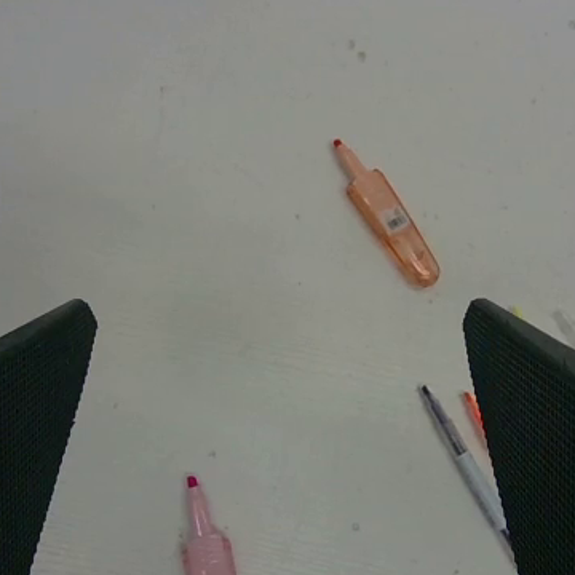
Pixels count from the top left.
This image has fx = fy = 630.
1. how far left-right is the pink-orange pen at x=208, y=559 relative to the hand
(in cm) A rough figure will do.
left by 4 cm
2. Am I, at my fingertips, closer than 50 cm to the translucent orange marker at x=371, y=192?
yes
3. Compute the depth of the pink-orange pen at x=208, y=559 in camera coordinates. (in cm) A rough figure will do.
33 cm
